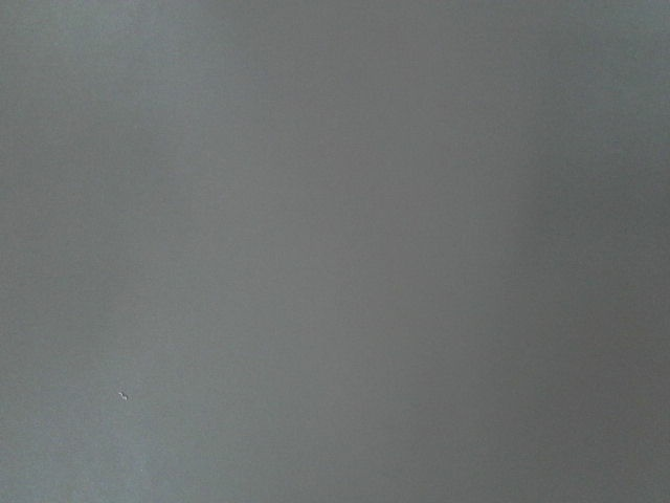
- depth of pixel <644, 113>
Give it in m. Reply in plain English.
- 0.345 metres.
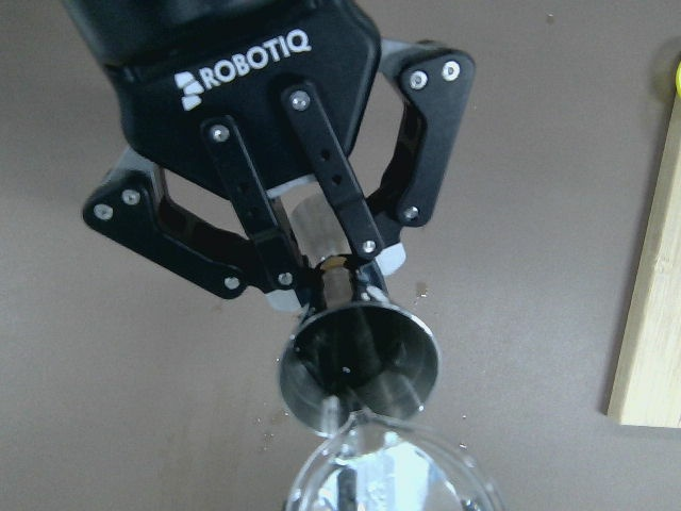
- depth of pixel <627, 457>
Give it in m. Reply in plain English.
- 0.458 metres.
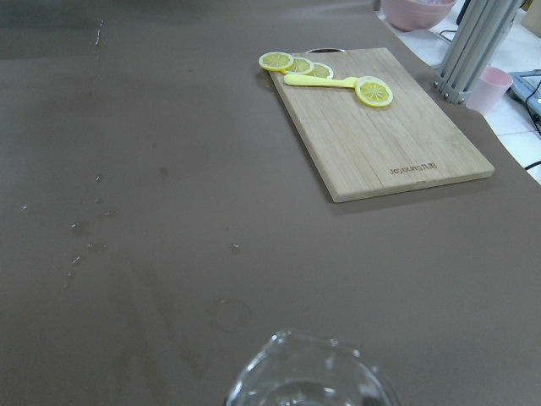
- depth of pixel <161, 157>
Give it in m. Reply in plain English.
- 0.510 metres.
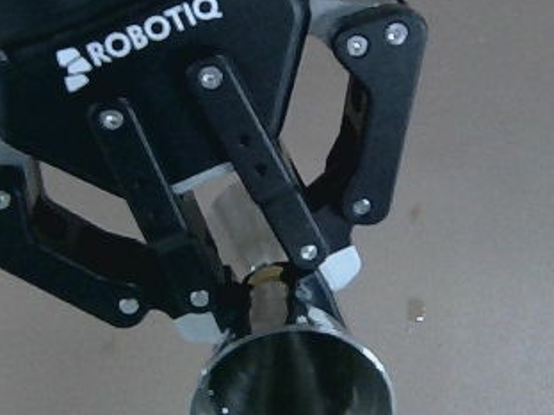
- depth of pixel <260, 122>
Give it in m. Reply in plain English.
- 0.195 metres.
